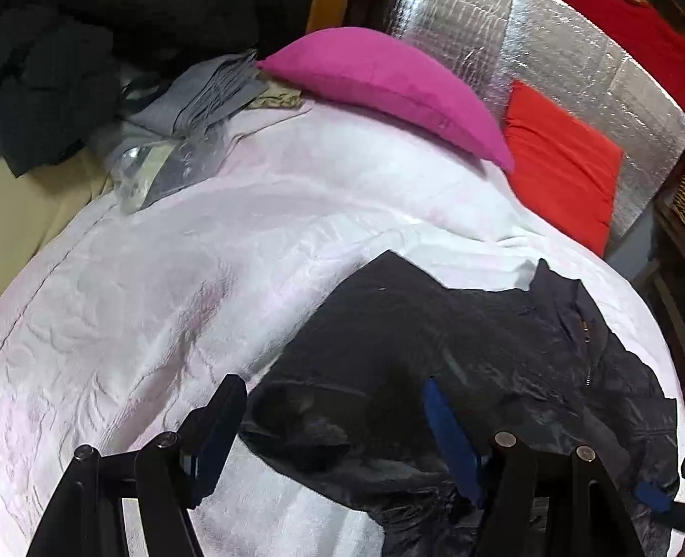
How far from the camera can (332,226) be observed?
0.343 meters

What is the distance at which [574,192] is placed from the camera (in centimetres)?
57.3

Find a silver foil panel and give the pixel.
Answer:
[556, 49]

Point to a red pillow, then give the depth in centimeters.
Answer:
(561,168), 57.9 centimeters

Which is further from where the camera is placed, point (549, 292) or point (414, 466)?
point (549, 292)

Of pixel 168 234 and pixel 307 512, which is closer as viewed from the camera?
pixel 307 512

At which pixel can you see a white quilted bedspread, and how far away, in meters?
(161,306), 0.225 meters

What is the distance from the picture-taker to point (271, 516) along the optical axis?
0.139 meters

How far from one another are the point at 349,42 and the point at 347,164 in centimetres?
20.0

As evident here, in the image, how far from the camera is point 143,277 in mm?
244

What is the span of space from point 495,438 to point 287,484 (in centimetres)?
14.5

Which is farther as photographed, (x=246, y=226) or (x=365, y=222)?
(x=365, y=222)

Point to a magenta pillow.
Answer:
[383, 83]

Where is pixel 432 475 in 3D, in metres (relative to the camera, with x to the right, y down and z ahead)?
(0.052, 0.109, 0.138)

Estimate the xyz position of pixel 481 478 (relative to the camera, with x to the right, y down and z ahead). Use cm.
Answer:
(3.7, 5.1, 6.0)

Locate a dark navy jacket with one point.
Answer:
(457, 346)

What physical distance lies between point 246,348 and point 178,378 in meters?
0.057

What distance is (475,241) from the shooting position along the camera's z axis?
412mm

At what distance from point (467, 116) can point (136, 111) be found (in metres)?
0.436

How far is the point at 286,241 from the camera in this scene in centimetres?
31.0

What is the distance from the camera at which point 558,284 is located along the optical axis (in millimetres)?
352

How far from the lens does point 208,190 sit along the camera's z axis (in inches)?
14.45
